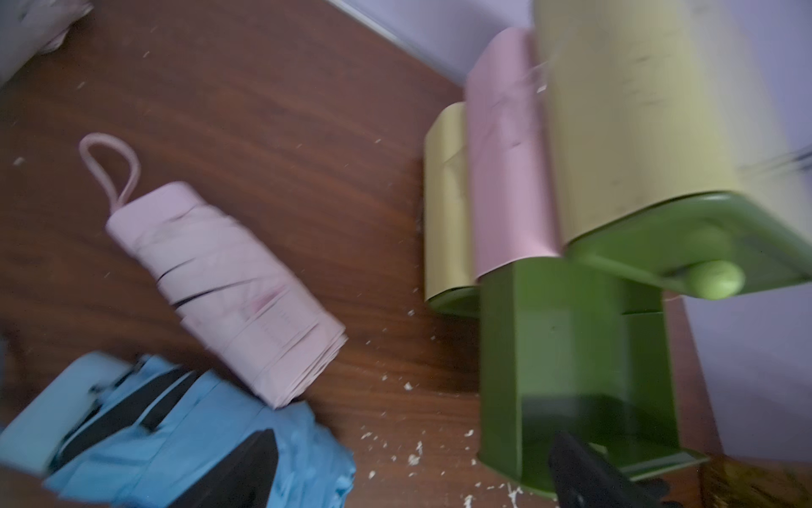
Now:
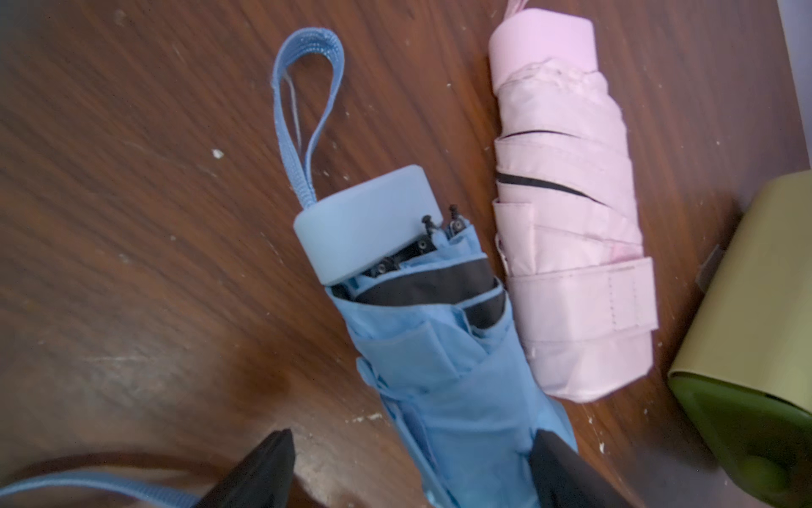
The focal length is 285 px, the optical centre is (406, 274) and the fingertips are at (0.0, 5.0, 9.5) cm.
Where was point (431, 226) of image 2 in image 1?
[99, 390]
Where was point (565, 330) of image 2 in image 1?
[253, 368]
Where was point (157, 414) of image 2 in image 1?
out of view
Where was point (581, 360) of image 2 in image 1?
[270, 378]
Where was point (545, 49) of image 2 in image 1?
[140, 226]
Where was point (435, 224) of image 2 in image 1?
[104, 385]
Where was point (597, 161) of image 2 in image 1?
[217, 262]
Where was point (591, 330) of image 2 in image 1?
[267, 358]
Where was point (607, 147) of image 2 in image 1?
[221, 250]
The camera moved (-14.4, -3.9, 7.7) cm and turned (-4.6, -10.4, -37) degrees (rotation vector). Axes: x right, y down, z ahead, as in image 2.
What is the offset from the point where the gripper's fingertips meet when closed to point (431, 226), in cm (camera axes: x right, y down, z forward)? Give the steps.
Match in image 1: (99, 390)
Lens distortion: small
With the camera's turn undone = (99, 390) rotated by (4.6, 10.4, 37) degrees = (192, 191)
Parallax in x = 192 - 431 = -239 px
Pixels from centre = 192 - 406 = -214 px
Depth = (focal length * move right - pixels from centre * move ahead) / parallax = (285 * (-14.4) - (-214) * 7.7) / (-239) = (-4104 - (-1647.8)) / (-239) = -2456.2 / (-239) = 10.3 cm
Right of the camera = (x - centre x) * depth / focal length = (431 - 406) * 10.3 / 285 = 0.9 cm
Down from the camera = (y - centre y) * depth / focal length = (226 - 274) * 10.3 / 285 = -1.7 cm
From the fingertips = (right, down, depth) - fingertips = (0.9, -1.7, 10.3) - (0.0, 5.0, 9.5) = (0.9, -6.7, 0.8) cm
Would closing now pinch that exact spot? no
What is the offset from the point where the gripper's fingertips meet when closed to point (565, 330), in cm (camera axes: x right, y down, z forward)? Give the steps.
Match in image 1: (253, 368)
Lens distortion: small
With the camera's turn undone = (253, 368) rotated by (4.6, 10.4, 37) degrees = (297, 253)
Parallax in x = 297 - 565 = -268 px
Pixels from centre = 297 - 406 = -109 px
Depth = (focal length * move right - pixels from centre * move ahead) / parallax = (285 * (-14.4) - (-109) * 7.7) / (-268) = (-4104 - (-839.3)) / (-268) = -3264.7 / (-268) = 12.2 cm
Right of the camera ~ 6.8 cm
Down from the camera ~ 2.2 cm
From the fingertips = (right, down, depth) - fingertips = (6.8, 2.2, 12.2) - (0.0, 5.0, 9.5) = (6.8, -2.8, 2.7) cm
Would closing now pinch that exact spot? no
